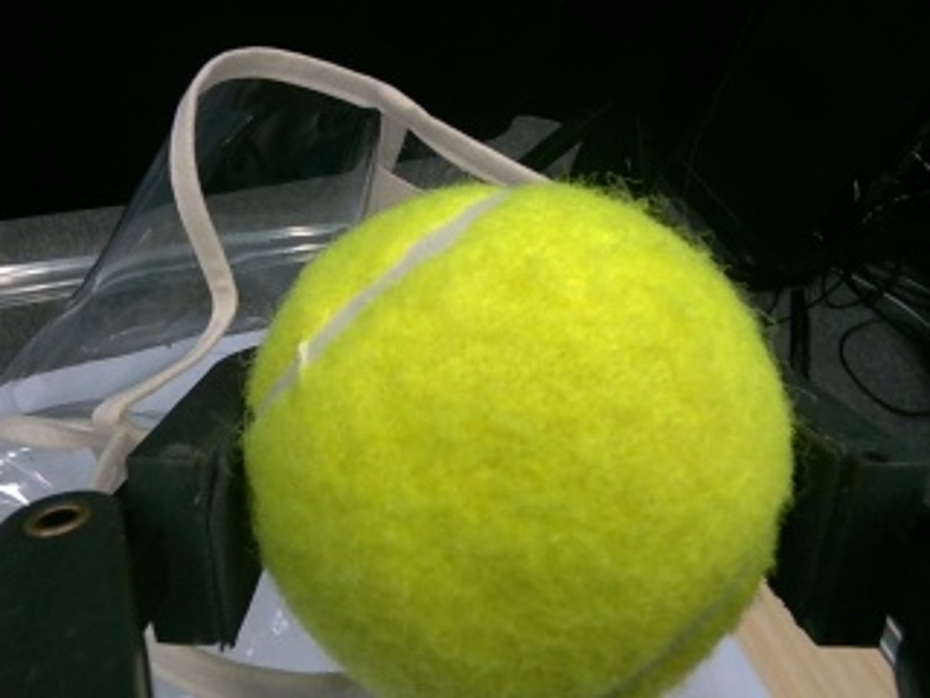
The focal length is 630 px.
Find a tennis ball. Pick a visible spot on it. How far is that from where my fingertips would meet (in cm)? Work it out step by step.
Where the fingertips would meet: pixel (490, 385), depth ≈ 11.2 cm
Tennis ball: pixel (521, 437), depth ≈ 6.1 cm
Ahead = object depth − fingertip depth = 6.1 − 11.2 = -5.1 cm
Right of the fingertips ≈ -0.1 cm
Down from the fingertips ≈ 0.2 cm
Straight-line distance = √(ahead² + right² + down²) = √((-5.1)² + (-0.1)² + 0.2²) = 5.1 cm
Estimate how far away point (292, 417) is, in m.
0.069
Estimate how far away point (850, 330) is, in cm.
146.7
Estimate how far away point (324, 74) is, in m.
0.229
